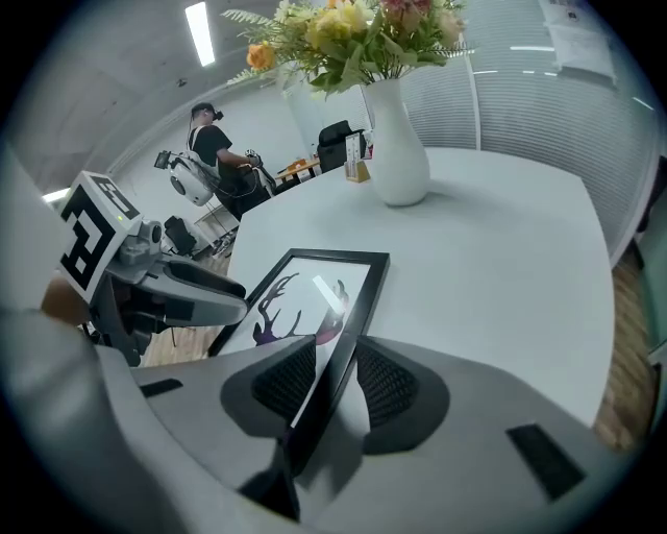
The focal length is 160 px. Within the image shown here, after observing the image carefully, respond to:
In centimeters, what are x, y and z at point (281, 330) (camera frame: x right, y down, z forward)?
(-5.4, 6.7, 14.6)

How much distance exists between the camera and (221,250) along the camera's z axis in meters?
2.81

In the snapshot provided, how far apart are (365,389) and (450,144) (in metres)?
1.47

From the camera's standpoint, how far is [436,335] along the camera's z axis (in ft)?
0.34

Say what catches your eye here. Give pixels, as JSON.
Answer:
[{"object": "person", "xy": [214, 145]}]

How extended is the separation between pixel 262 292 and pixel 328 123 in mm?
2742

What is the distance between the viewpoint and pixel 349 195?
382mm

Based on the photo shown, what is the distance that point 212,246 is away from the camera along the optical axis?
3.27 meters

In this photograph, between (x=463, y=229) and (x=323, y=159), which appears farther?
(x=323, y=159)

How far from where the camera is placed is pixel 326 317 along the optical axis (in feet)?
0.45

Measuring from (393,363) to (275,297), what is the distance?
148 mm

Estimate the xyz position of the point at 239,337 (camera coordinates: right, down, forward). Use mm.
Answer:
(-108, 83, 150)

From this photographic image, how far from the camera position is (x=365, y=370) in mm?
96

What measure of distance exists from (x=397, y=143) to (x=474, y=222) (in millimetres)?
160

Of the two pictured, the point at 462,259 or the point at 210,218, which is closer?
the point at 462,259

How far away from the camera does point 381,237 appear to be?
8.46 inches

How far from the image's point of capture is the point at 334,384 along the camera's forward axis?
0.09m

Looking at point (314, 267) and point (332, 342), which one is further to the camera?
point (314, 267)
